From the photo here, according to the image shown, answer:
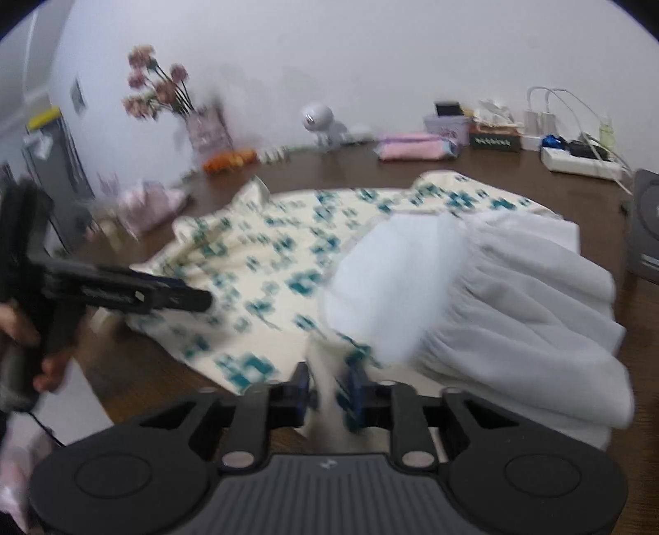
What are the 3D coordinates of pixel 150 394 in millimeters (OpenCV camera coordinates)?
(-145, 79, 208)

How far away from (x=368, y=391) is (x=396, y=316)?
0.116 meters

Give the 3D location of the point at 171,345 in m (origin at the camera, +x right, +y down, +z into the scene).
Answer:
(-0.141, 0.043, 0.242)

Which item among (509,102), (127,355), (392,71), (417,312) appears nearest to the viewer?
(417,312)

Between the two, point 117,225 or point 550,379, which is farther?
point 117,225

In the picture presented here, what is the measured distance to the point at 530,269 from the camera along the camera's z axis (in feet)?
0.620

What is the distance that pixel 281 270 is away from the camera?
283 mm

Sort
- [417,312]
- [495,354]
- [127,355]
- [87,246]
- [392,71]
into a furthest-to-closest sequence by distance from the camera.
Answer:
[87,246] > [392,71] > [127,355] > [417,312] > [495,354]

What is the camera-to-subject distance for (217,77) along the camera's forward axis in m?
0.832

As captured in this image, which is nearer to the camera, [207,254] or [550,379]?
[550,379]

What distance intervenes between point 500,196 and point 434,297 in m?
0.181

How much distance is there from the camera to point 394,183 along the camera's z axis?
1.405 ft

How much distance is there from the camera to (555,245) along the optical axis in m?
0.194

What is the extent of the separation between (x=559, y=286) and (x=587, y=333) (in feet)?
0.155

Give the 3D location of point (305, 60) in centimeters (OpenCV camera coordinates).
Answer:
(-6.9, -66.9, 66.8)

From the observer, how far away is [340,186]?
1.532 ft

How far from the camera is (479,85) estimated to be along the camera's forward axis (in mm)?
501

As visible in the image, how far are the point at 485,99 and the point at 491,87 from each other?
0.117 feet

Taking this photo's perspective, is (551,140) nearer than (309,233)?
No

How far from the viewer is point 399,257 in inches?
10.31

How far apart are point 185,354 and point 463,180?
34.8 centimetres

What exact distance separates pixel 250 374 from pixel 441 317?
128 millimetres

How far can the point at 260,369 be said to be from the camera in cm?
19.7
